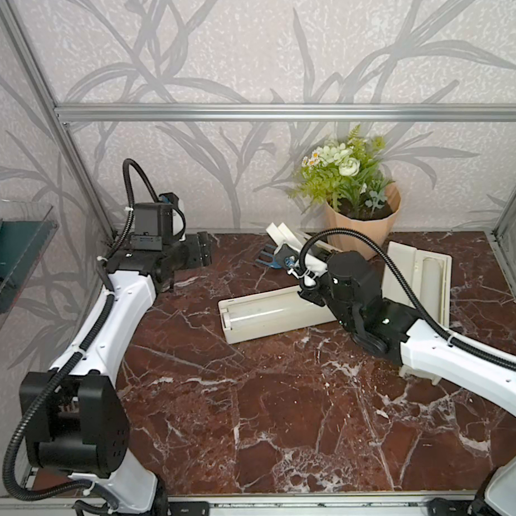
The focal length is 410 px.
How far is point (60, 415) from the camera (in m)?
0.488
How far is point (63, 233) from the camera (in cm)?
104.2
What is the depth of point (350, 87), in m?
0.938
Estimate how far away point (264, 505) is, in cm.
78.5
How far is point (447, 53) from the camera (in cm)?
88.5
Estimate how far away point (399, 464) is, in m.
0.821
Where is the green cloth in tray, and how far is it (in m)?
(13, 246), 0.778 m
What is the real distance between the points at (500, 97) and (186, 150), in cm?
77.1
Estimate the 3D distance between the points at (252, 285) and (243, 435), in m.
0.393
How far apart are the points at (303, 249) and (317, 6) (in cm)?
52.8
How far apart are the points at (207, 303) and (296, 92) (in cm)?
56.3
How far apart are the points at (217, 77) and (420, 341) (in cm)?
72.4
